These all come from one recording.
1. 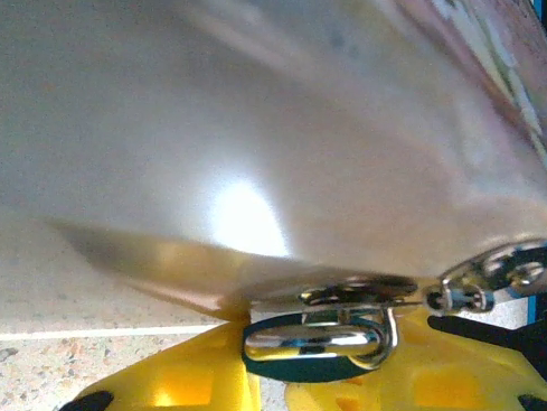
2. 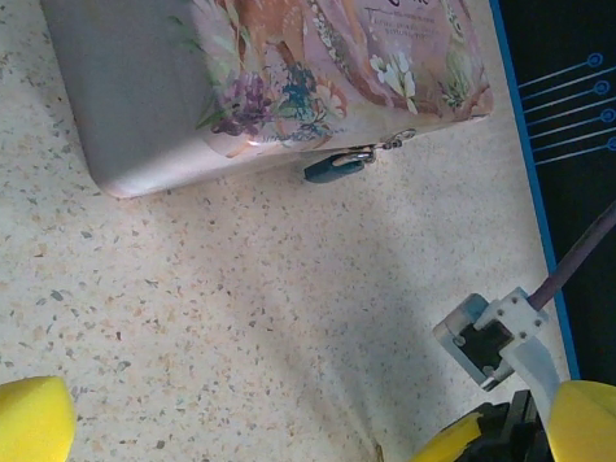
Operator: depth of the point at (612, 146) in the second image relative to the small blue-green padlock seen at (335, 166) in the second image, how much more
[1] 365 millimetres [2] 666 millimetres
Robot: [1] 365 millimetres
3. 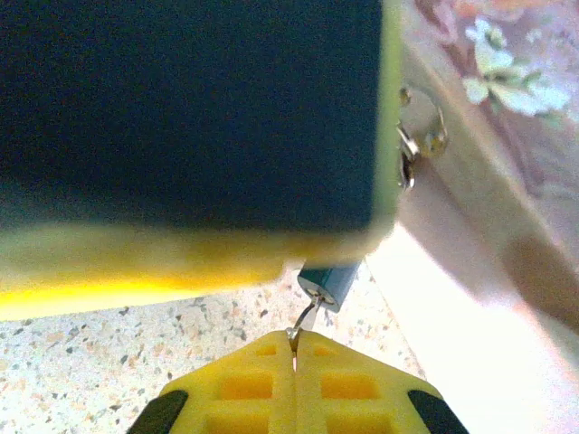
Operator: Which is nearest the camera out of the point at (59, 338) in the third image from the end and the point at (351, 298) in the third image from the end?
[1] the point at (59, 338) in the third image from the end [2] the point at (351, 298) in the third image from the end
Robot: [2] the point at (351, 298) in the third image from the end
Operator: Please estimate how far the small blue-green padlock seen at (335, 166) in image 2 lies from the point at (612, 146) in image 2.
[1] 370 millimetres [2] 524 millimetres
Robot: [2] 524 millimetres
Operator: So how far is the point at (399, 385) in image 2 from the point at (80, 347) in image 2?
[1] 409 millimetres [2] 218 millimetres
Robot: [2] 218 millimetres
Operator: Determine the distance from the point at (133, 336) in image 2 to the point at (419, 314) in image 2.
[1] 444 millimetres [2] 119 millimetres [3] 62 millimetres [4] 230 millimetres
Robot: [4] 230 millimetres
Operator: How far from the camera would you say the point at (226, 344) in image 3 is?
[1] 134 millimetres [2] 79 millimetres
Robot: [1] 134 millimetres
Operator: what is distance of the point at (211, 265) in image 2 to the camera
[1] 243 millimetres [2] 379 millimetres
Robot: [1] 243 millimetres
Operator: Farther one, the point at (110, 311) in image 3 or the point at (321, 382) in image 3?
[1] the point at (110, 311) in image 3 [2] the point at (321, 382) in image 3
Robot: [1] the point at (110, 311) in image 3
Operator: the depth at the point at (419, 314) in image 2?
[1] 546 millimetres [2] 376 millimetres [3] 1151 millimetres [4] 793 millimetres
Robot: [2] 376 millimetres
